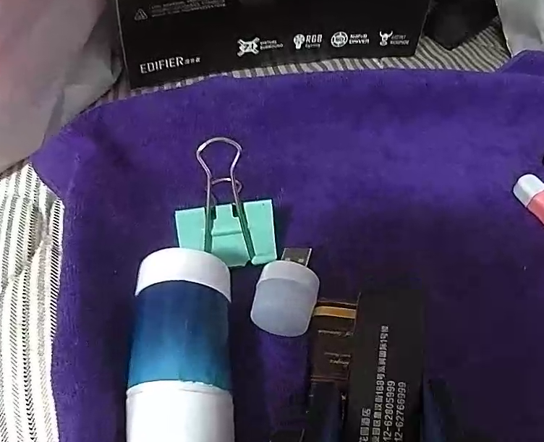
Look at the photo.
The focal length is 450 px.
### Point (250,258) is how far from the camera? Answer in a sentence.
The scene depth at point (250,258) is 18.6 cm.

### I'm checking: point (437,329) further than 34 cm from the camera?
No

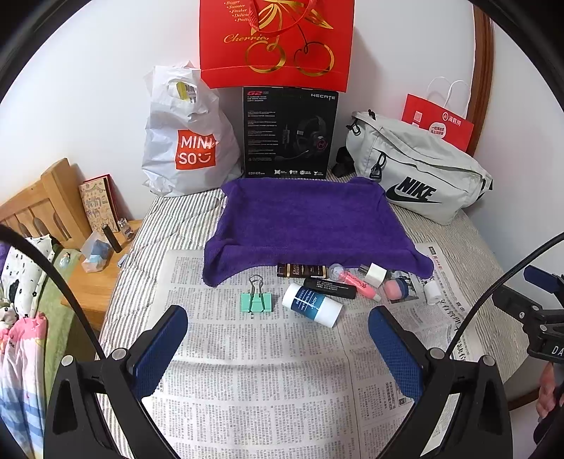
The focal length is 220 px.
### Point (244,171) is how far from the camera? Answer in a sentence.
The scene depth at point (244,171) is 52.7 cm.

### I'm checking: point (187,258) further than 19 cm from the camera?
Yes

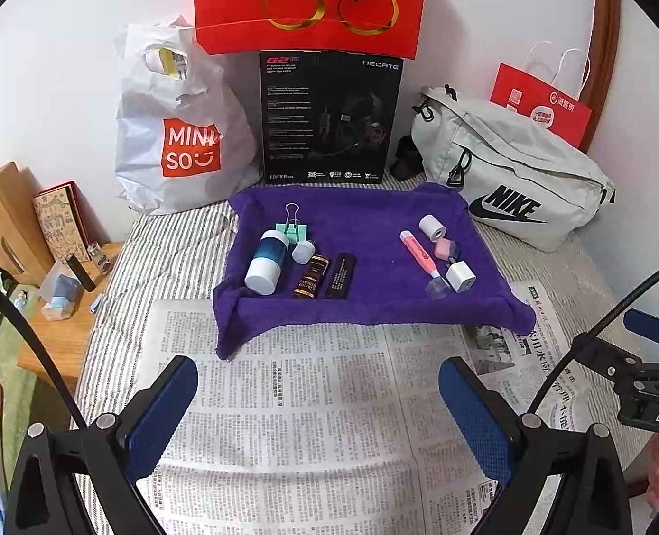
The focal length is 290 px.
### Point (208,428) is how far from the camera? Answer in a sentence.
The scene depth at point (208,428) is 22.3 cm.

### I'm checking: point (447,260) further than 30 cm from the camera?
Yes

